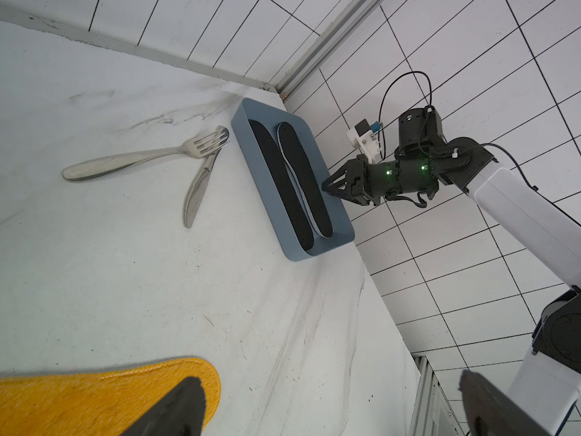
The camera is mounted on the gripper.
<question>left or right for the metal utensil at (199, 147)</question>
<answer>Left for the metal utensil at (199, 147).</answer>
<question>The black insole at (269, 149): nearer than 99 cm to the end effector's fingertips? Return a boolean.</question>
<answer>True</answer>
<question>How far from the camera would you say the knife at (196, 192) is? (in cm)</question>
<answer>I'd estimate 33.6 cm.</answer>
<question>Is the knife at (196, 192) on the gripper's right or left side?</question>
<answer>Pretty sure it's left.</answer>
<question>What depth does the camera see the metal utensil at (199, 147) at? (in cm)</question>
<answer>That's 36.2 cm.</answer>
